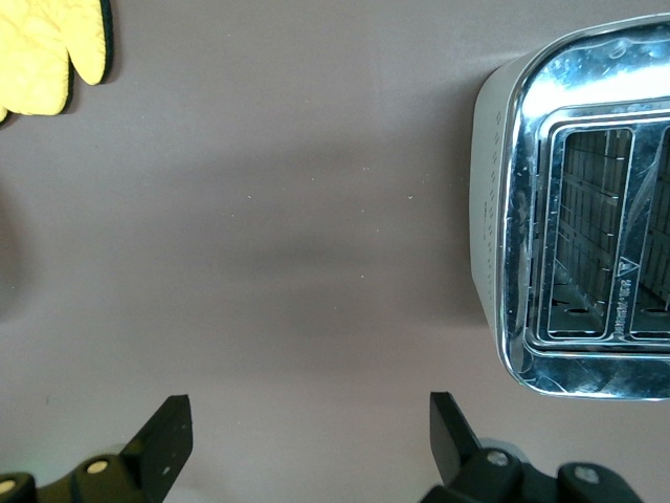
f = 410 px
Query: If you stretched a string from the toaster at (586, 210) straight to the spot at (88, 107), how long would it be in millimetres? Answer in a sentence.
Result: Going straight from the toaster at (586, 210) to the spot at (88, 107) covers 530 millimeters.
Query: If you stretched a string from the spot at (415, 417) straight to the spot at (223, 26), how long would it be in millimetres? Answer in a sentence.
Result: Going straight from the spot at (415, 417) to the spot at (223, 26) covers 519 millimeters.
Query: If you stretched a string from the spot at (321, 21) straight to the spot at (255, 468), how long would it be in millimetres? Answer in a sentence.
Result: Going straight from the spot at (321, 21) to the spot at (255, 468) covers 610 millimeters.
Query: If you stretched a string from the spot at (57, 310) straight to the spot at (518, 81), how long would it be in millimetres? Answer in a sentence.
Result: Going straight from the spot at (57, 310) to the spot at (518, 81) covers 651 millimeters.
Query: Depth-wise, which is further back, the spot at (88, 107) or the toaster at (586, 210)? Answer in a sentence.
Result: In terms of distance to the camera, between the spot at (88, 107) and the toaster at (586, 210) the larger belongs to the spot at (88, 107).
Query: Give me the depth of the spot at (321, 21). (in millimetres) Answer in a sentence.
Result: From where the picture was taken, the spot at (321, 21) is about 403 millimeters away.
Query: What's the depth to the spot at (255, 468) in millimetres? Answer in a sentence.
Result: Measured from the camera, the spot at (255, 468) is 615 millimeters away.
Query: Less than 200 millimeters from the camera: is that where the spot at (223, 26) is? Yes or no?
Result: No
